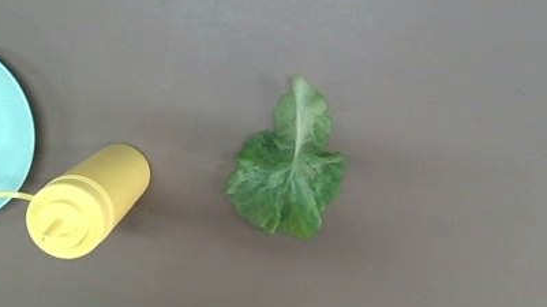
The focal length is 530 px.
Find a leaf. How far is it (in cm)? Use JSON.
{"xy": [281, 187], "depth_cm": 55.8}
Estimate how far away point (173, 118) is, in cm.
56.0
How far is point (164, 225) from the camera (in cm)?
58.2
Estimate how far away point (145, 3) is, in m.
0.538
